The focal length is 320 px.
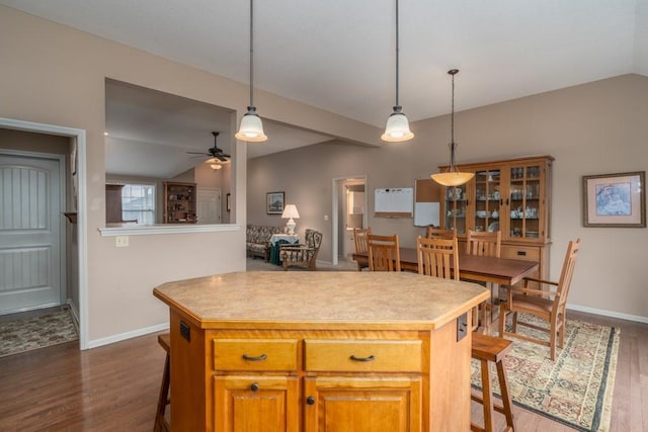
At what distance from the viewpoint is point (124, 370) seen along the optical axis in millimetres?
2576

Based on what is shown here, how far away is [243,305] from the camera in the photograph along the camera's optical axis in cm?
134

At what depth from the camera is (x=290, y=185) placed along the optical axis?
320 inches

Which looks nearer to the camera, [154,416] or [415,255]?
[154,416]

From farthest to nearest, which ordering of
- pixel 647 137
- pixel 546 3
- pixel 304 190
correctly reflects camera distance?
1. pixel 304 190
2. pixel 647 137
3. pixel 546 3

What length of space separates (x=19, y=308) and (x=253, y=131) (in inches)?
163

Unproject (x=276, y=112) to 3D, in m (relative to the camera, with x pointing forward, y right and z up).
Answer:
(4.31, -0.63, 1.38)

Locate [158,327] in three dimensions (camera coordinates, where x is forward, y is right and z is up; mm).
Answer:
(3434, -1760, -1184)

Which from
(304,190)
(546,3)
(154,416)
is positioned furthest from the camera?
(304,190)

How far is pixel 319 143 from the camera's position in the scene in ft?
24.2

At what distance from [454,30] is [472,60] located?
70 cm

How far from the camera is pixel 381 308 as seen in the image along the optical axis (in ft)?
4.36

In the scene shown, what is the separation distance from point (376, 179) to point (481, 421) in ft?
15.5

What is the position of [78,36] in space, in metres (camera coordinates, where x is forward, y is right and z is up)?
(2.83, -2.15, 1.57)

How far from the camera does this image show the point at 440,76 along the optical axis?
376cm

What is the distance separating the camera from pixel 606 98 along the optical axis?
12.7 feet

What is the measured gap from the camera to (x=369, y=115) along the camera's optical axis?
5.29 m

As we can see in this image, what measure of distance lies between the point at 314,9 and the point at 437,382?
8.61 ft

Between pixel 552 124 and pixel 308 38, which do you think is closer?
pixel 308 38

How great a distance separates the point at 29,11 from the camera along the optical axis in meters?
2.58

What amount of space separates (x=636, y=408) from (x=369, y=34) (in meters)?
3.39

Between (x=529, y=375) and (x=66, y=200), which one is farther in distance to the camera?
(x=66, y=200)

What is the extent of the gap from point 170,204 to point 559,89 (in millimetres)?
8365
